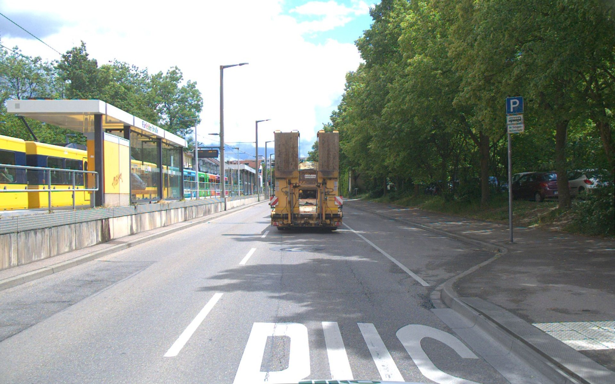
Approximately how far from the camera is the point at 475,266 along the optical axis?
10.4 metres

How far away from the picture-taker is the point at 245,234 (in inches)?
715

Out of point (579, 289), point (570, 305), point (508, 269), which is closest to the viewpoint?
point (570, 305)

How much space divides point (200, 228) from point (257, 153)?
43.9 metres

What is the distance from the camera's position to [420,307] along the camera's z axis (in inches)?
281

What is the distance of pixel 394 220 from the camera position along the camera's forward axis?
2627 centimetres

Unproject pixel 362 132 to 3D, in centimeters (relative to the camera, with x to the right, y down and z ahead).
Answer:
(436, -474, 4513)

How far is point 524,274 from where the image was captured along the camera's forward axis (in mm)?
8611

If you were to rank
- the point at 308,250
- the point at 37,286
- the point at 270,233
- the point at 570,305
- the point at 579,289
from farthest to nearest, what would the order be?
1. the point at 270,233
2. the point at 308,250
3. the point at 37,286
4. the point at 579,289
5. the point at 570,305

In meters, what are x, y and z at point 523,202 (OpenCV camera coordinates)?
(10.14, 0.63, 24.83)

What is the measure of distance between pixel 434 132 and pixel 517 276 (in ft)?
67.4

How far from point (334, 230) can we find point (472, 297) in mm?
12945

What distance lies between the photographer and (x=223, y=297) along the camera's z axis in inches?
300

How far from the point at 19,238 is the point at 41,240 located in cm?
83

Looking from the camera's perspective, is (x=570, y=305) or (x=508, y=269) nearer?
(x=570, y=305)

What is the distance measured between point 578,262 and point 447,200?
23.0 metres

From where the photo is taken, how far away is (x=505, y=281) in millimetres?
8004

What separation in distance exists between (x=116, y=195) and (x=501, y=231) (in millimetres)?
12143

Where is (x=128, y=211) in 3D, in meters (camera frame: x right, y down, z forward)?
(-5.43, 0.63, 15.28)

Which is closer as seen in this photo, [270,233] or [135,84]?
[270,233]

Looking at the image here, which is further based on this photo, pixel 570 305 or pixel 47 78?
pixel 47 78

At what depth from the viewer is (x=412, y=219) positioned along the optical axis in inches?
999

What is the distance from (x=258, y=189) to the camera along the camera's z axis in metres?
63.7
